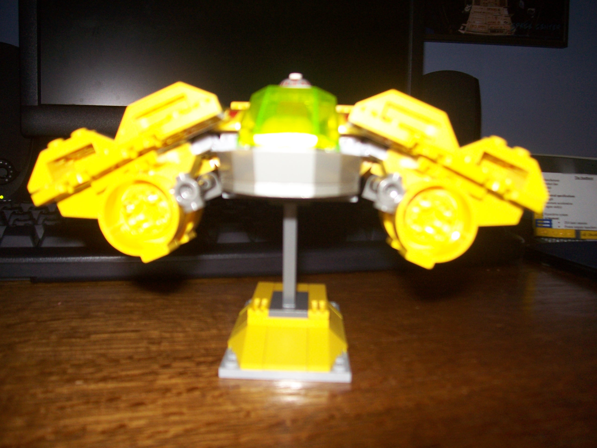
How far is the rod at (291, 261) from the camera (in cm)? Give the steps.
Endpoints: (290, 202), (289, 308)
Physical size: about 4.3 cm
Size in the image = sqrt((290 - 289)^2 + (308 - 202)^2) = 106 px
Focal length: about 590 px
Distance = focal length * physical size / size in the image = 590 * 4.3 / 106 = 23.9 cm
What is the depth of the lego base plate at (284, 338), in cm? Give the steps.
Endpoints: (218, 369), (351, 370)
Physical size: about 5.8 cm
Size in the image = sqrt((351 - 218)^2 + (370 - 369)^2) = 133 px
Distance = focal length * physical size / size in the image = 590 * 5.8 / 133 = 25.7 cm
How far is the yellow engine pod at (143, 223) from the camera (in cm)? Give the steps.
Endpoints: (113, 184), (177, 247)
Physical size: about 3.2 cm
Size in the image = sqrt((177 - 113)^2 + (247 - 184)^2) = 90 px
Distance = focal length * physical size / size in the image = 590 * 3.2 / 90 = 21.0 cm
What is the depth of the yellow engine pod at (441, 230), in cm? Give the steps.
Endpoints: (428, 182), (428, 268)
Physical size: about 3.0 cm
Size in the image = 268 - 182 = 86 px
Distance = focal length * physical size / size in the image = 590 * 3.0 / 86 = 20.6 cm
